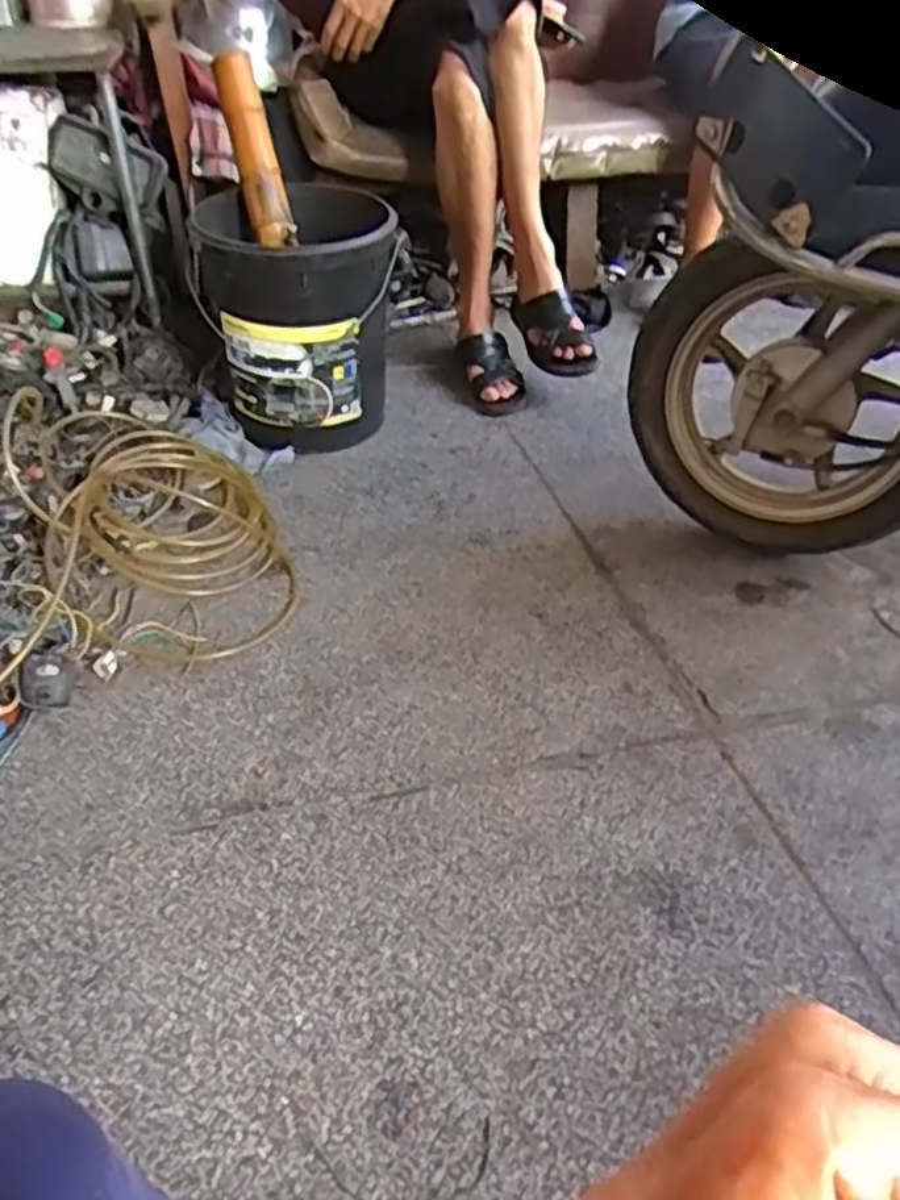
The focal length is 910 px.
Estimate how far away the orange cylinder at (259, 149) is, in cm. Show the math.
Endpoints: (226, 51), (278, 247)
Real span ≈ 33.0 cm
Apparent span = √((278 − 226)² + (247 − 51)²) = 203 px
Distance = focal length × real span ÷ apparent span = 910 × 33.0 ÷ 203 = 147.9 cm
